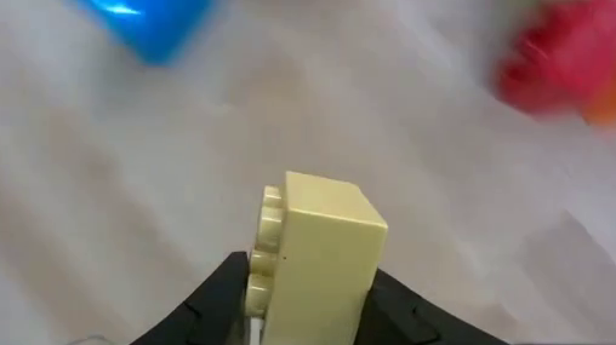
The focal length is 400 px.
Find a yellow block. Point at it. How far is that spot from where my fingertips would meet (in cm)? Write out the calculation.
Where the fingertips would meet: pixel (299, 272), depth: about 10.9 cm
Yellow block: pixel (317, 251), depth: about 7.7 cm
Ahead = object depth - fingertip depth = 7.7 - 10.9 = -3.2 cm
Right of the fingertips: about 0.0 cm
Down from the fingertips: about -1.0 cm
Distance = sqrt(ahead^2 + right^2 + down^2) = sqrt((-3.2)^2 + 0.0^2 + (-1.0)^2) = 3.4 cm
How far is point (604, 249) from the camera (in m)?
0.15
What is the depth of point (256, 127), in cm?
16.7
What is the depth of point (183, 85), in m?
0.17
